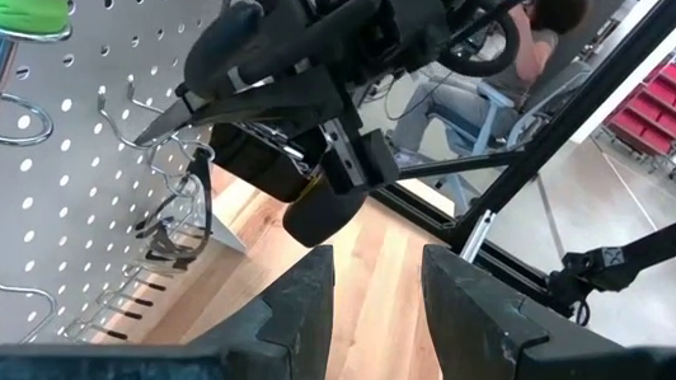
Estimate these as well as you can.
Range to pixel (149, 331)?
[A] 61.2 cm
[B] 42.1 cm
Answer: B
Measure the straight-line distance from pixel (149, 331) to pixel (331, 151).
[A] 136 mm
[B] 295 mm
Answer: B
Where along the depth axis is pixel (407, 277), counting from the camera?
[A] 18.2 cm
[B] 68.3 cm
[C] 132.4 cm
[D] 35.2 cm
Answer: B
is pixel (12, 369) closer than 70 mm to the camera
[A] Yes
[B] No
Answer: A
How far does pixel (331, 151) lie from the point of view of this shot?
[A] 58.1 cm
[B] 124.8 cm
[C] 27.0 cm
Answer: C
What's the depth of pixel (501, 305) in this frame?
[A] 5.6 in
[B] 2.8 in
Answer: B
